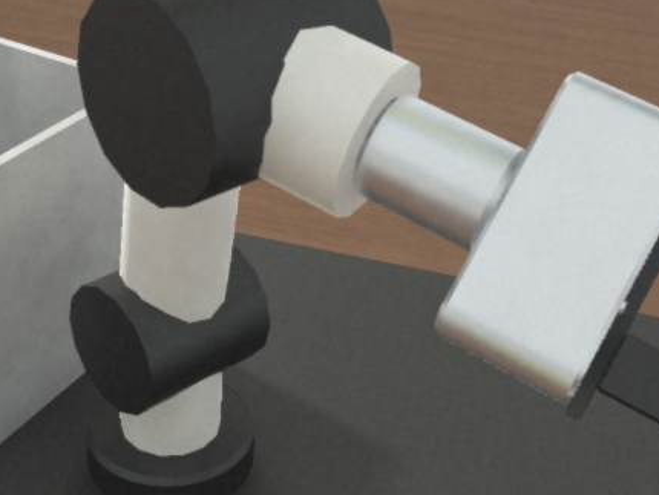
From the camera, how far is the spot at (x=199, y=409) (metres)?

0.766

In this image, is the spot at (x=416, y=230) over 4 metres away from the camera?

No.

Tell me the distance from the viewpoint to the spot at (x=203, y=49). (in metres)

0.416

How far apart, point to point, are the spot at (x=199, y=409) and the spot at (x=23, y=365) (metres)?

0.148

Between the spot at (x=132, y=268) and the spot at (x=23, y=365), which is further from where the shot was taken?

spot at (x=23, y=365)

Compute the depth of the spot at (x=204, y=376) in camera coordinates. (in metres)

0.741

